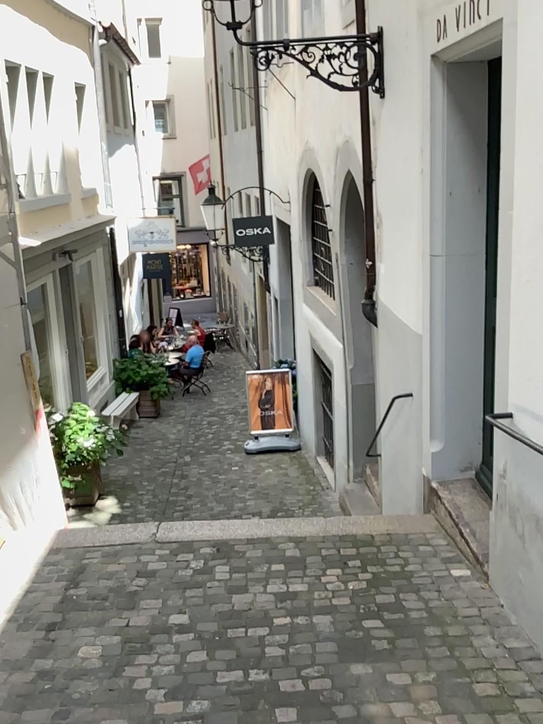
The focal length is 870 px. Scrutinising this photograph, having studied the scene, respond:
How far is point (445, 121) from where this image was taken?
473 centimetres

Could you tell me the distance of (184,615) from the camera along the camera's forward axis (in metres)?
3.77

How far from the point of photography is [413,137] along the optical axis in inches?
197

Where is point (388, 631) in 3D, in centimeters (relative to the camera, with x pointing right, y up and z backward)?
(48, -109, -349)

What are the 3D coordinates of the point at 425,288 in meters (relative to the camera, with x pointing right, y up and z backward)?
(0.87, 0.42, -4.96)

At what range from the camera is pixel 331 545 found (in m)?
4.65

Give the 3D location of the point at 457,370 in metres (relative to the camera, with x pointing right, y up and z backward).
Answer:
(1.06, -0.05, -4.94)

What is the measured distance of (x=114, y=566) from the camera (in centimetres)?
449

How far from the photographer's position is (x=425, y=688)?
3.00 meters

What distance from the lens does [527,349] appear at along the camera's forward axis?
127 inches

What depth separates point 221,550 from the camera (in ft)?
15.3

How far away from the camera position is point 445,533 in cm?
476

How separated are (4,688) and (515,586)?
2.04 metres
